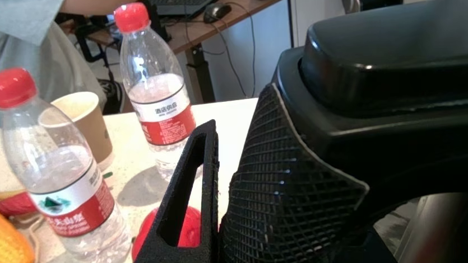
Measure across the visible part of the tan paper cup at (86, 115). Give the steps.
Actual span ≈ 9.3 cm
Edges: (70, 94), (112, 149)
Apparent span = √((112 - 70)² + (149 - 94)²) = 69 px
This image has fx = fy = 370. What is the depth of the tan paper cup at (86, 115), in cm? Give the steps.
Distance from the camera = focal length × actual span / apparent span = 370 × 9.3 / 69 = 49.9 cm
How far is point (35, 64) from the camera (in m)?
0.81
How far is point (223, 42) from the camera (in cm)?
171.0
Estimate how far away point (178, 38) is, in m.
1.06
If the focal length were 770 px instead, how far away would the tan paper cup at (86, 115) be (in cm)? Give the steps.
Distance from the camera = focal length × actual span / apparent span = 770 × 9.3 / 69 = 103.8 cm
